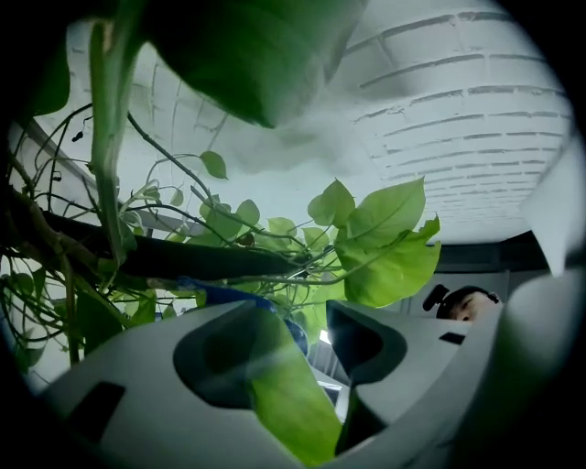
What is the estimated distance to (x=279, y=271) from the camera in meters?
0.324

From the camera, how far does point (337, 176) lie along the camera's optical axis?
452 mm

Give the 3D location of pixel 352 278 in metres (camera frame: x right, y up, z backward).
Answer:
(0.099, -0.074, -0.204)

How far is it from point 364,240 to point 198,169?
631 millimetres

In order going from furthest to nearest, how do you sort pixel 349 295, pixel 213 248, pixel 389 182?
pixel 389 182, pixel 213 248, pixel 349 295

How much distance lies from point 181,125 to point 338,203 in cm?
47.7

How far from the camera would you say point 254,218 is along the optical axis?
0.454m

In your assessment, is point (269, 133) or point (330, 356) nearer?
point (269, 133)

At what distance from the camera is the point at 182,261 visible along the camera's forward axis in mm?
191

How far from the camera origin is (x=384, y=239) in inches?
8.64

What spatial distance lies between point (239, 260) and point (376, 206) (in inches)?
12.47

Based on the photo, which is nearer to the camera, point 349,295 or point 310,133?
point 349,295

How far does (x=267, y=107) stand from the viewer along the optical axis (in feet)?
0.740

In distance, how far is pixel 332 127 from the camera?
0.871ft

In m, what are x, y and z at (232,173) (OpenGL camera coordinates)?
(-0.232, 0.232, -0.496)

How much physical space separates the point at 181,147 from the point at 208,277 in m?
0.436

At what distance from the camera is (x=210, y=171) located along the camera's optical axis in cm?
34.9

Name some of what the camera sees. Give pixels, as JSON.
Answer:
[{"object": "leaf", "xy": [286, 404]}]
